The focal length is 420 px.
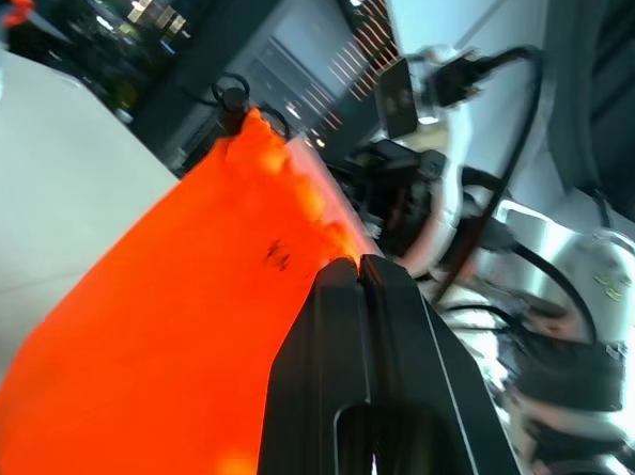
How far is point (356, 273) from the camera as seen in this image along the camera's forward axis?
8.6 cm

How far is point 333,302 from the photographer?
0.07 metres

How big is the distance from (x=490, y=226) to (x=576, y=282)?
68 mm

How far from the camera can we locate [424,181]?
7.57 inches

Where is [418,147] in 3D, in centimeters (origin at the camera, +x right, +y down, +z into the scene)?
(4.9, -4.4, 20.5)

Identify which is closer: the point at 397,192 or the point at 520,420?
the point at 397,192

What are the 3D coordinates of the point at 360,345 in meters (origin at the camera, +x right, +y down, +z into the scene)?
(0.007, 0.016, 0.064)

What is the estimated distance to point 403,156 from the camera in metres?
0.20

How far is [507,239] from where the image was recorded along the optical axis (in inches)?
8.19

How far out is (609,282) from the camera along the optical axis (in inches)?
8.81

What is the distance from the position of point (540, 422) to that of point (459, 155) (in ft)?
0.57

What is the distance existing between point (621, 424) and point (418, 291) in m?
0.24

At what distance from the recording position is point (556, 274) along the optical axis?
21.9 centimetres

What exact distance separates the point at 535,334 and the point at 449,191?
120mm

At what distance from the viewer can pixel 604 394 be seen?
0.774 feet

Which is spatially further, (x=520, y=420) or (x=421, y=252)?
(x=520, y=420)
